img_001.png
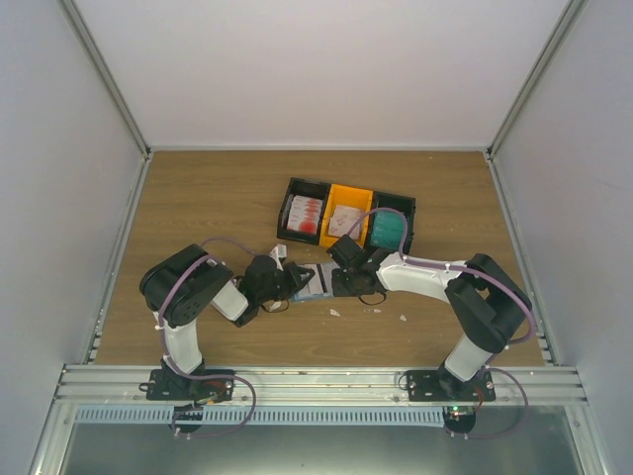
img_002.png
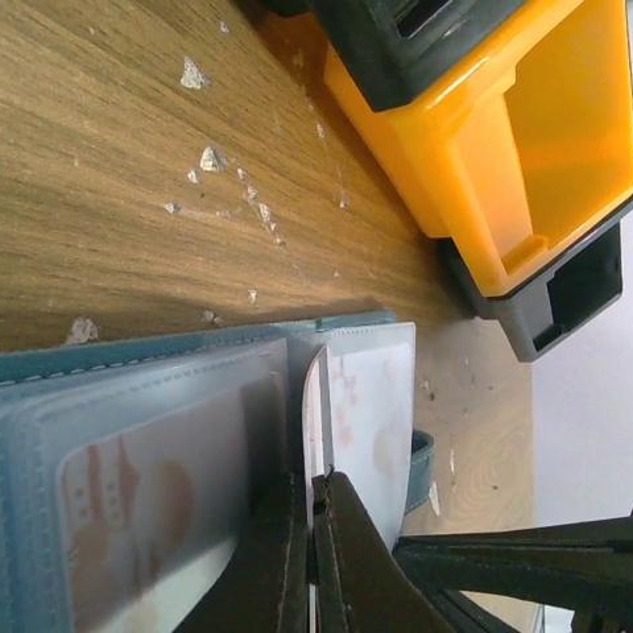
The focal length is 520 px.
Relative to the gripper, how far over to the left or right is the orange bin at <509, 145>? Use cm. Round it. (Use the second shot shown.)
right: 5 centimetres
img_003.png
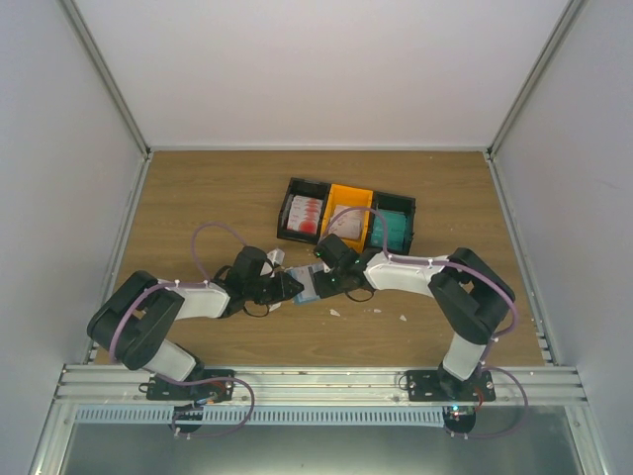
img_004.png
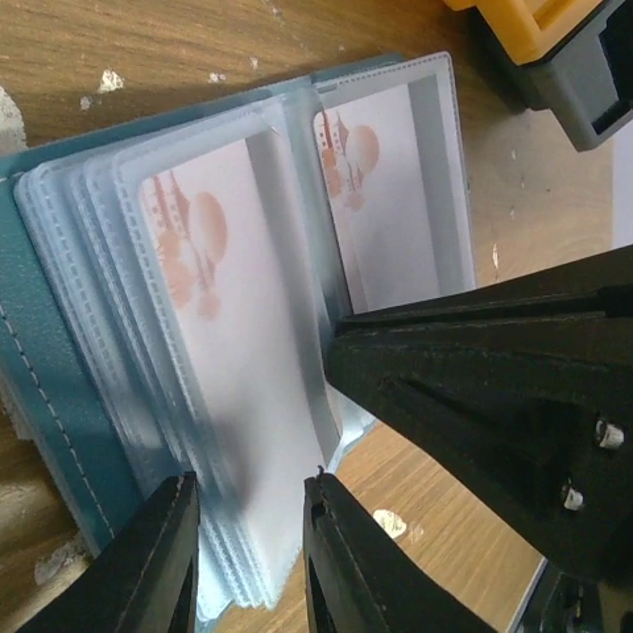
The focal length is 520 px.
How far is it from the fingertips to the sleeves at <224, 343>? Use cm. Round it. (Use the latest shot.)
around 3 centimetres
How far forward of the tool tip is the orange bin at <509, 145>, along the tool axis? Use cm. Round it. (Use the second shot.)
around 8 centimetres
